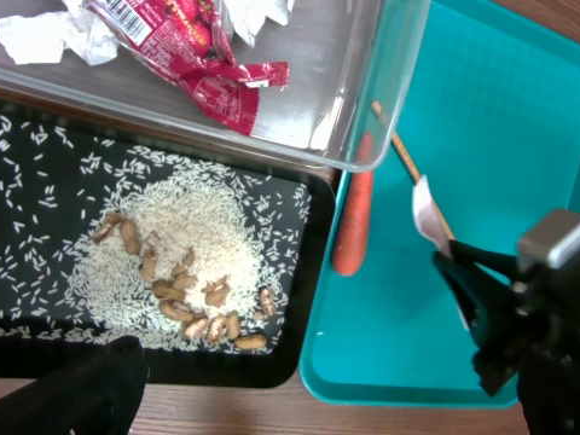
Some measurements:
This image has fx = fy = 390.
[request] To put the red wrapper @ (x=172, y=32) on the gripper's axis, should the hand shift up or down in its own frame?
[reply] up
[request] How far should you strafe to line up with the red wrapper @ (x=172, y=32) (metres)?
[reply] left by 0.111 m
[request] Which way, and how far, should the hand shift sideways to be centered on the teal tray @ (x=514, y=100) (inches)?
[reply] right by 7.5 in
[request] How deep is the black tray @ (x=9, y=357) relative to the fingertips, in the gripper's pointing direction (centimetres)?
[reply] 14.7 cm
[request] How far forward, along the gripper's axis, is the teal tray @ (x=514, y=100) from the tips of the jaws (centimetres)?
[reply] 35.5 cm
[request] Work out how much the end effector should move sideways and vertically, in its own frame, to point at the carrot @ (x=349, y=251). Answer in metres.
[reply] right by 0.014 m, down by 0.109 m
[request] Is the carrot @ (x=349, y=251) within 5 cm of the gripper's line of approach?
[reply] no
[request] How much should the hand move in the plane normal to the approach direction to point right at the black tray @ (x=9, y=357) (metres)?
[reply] left by 0.247 m, down by 0.152 m
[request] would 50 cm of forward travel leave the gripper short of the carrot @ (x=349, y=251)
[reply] no
